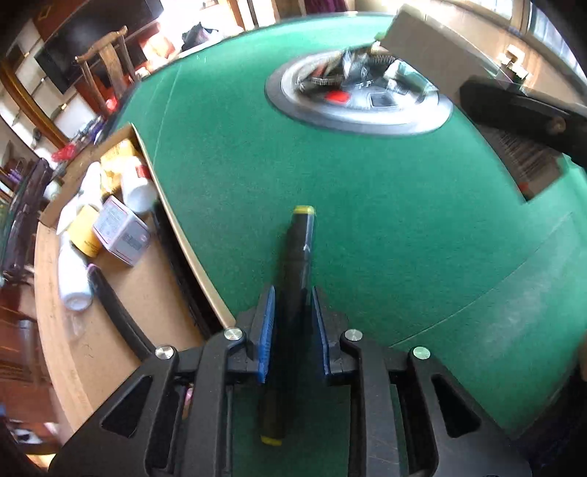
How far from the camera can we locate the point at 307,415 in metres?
0.107

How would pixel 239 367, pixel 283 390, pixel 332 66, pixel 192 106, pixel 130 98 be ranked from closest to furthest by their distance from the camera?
pixel 239 367 < pixel 283 390 < pixel 332 66 < pixel 192 106 < pixel 130 98

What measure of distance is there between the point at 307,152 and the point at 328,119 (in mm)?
49

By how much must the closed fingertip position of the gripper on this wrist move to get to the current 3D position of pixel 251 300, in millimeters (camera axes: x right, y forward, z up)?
(-25, 12, -4)

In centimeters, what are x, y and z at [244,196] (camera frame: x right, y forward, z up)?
(-3.6, 17.6, 3.5)

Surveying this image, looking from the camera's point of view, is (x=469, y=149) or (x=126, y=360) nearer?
(x=126, y=360)

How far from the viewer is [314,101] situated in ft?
0.694

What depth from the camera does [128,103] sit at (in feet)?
1.160

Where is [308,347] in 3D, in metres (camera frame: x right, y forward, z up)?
(0.010, 0.118, -0.061)

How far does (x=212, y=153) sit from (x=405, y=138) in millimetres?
187

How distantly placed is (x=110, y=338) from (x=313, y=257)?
18.3 cm

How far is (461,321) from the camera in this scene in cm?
11.1

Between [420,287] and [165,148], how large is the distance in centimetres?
29.3

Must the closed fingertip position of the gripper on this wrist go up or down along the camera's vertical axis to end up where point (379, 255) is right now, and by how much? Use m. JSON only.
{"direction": "up", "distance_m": 0.025}

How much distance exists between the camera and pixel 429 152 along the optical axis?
6.51 inches

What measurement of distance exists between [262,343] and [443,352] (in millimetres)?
117

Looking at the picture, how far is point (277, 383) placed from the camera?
4.04 inches

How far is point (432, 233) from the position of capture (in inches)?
5.45

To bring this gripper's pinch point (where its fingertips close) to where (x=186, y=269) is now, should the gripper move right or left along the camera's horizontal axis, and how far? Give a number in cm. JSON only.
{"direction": "left", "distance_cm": 7.4}

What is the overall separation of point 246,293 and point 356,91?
0.238m

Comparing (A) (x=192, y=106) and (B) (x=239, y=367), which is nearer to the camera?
(B) (x=239, y=367)

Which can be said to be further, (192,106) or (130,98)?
(130,98)

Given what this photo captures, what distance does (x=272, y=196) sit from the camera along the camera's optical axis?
17.1cm

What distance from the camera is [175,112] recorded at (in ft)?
0.865

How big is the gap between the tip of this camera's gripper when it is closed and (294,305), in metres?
0.015

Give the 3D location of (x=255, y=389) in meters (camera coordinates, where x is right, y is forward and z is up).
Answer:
(-0.022, 0.118, -0.093)

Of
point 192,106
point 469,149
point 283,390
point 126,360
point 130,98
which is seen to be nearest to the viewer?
point 283,390
